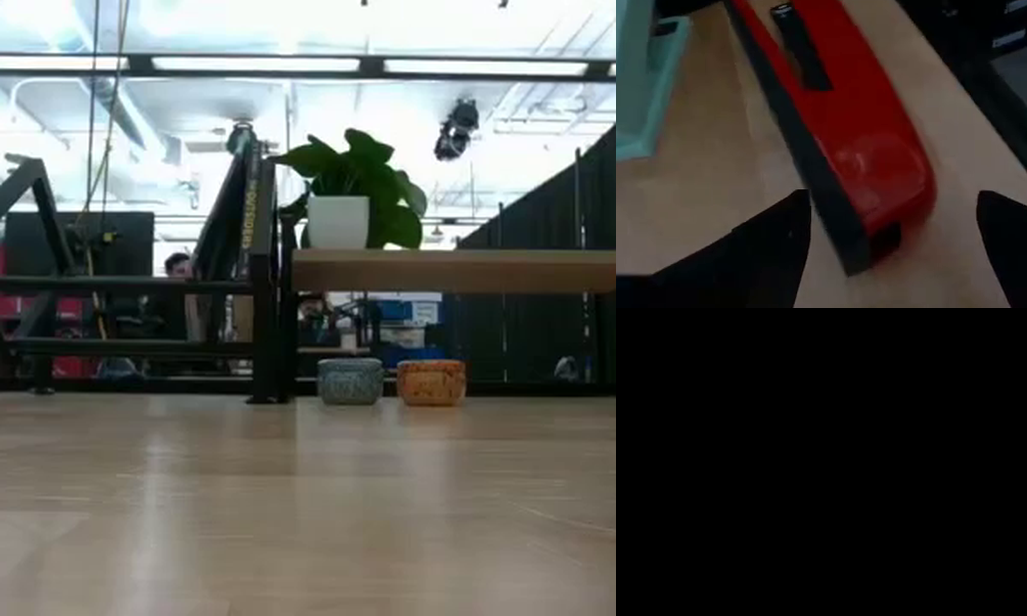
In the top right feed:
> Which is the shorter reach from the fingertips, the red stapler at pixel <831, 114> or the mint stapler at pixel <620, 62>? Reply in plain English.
The red stapler is nearer.
